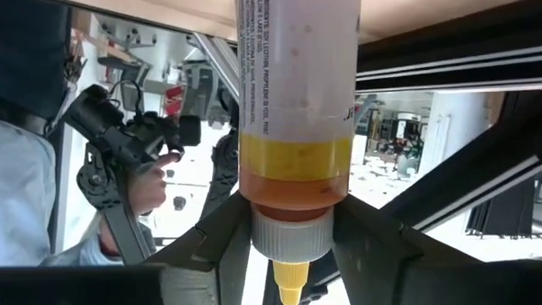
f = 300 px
Measuring in pixels up from the bottom edge of the photo, is the food coloring bottle at pixel (294, 109) at a lesser height than the white cap at pixel (292, 238)?
No.
If the image is revealed gradually from the bottom up, which of the food coloring bottle at pixel (294, 109) or the white cap at pixel (292, 238) appears last?
The food coloring bottle.
